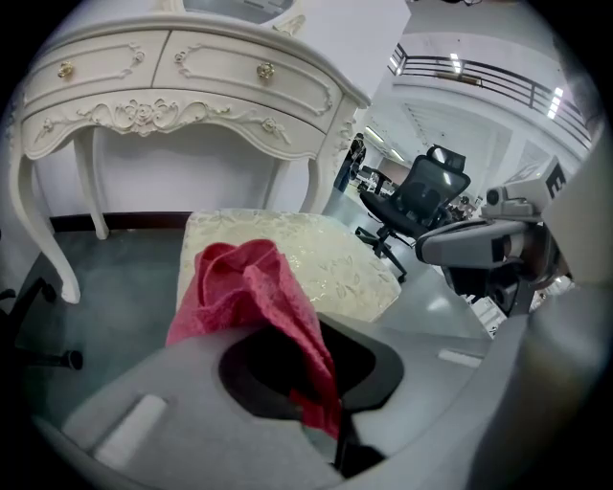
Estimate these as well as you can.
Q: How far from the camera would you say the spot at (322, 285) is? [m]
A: 0.170 m
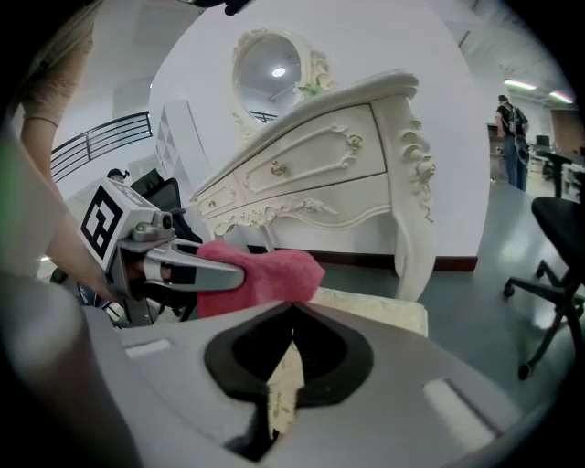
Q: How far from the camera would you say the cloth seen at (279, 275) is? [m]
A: 0.171 m
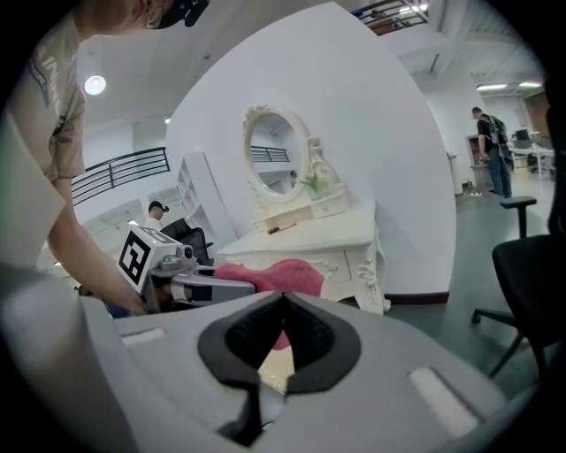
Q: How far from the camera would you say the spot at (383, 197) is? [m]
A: 0.613 m
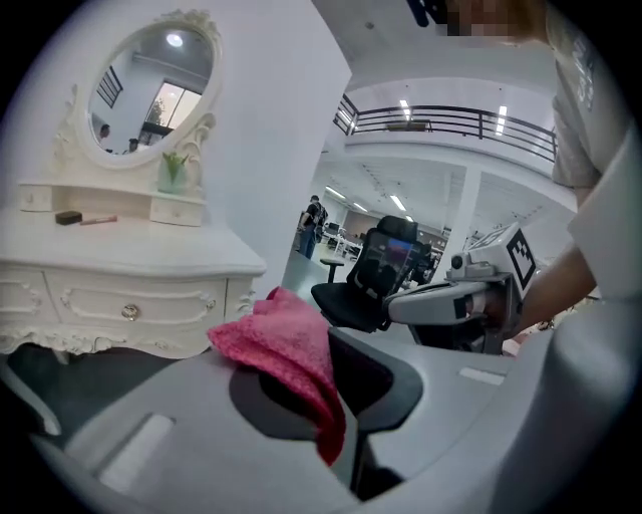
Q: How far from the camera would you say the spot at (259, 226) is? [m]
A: 0.792 m
